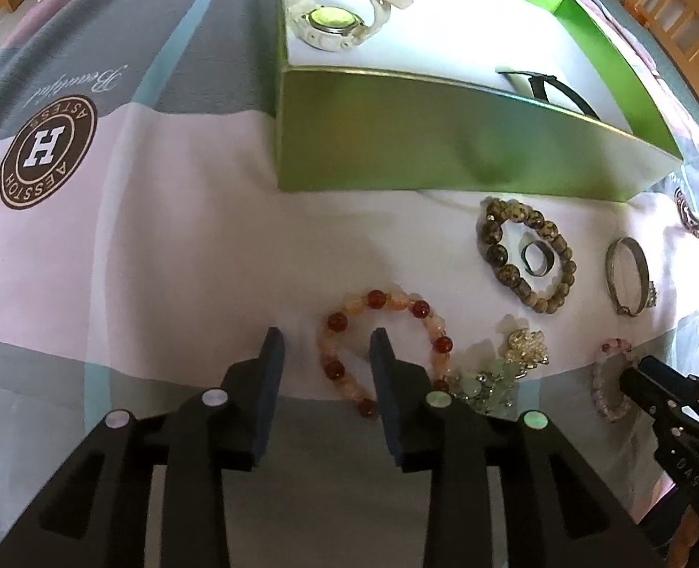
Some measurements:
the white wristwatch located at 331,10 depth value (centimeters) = 15.6
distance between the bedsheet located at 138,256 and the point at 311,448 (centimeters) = 10.9
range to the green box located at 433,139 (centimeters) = 11.3
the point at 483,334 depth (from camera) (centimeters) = 14.6
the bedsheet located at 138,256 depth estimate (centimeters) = 12.1
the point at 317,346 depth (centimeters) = 13.0
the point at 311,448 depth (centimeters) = 12.0
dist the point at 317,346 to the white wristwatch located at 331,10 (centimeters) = 20.0
